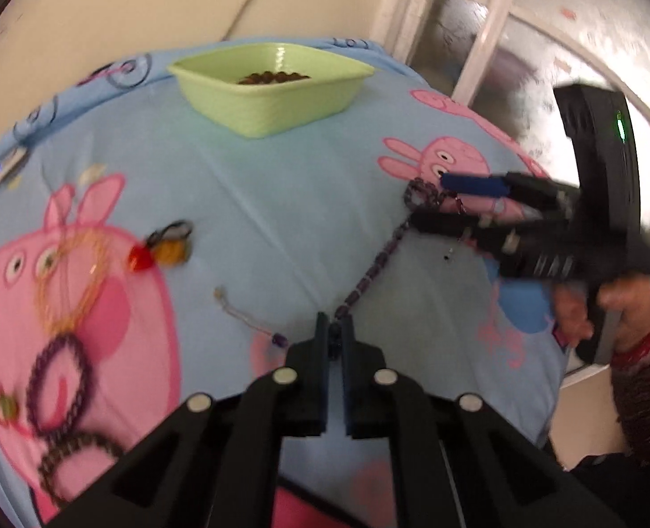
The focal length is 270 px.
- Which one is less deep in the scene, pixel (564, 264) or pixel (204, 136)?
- Pixel (564, 264)
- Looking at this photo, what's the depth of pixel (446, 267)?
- Around 16.7 cm
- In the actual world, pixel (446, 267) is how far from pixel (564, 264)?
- Around 8.4 cm
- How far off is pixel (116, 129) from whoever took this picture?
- Around 19.8 cm
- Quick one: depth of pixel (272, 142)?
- Around 20.7 cm
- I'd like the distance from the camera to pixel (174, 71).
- Around 18.2 cm
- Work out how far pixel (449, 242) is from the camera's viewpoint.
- Around 18.0 cm
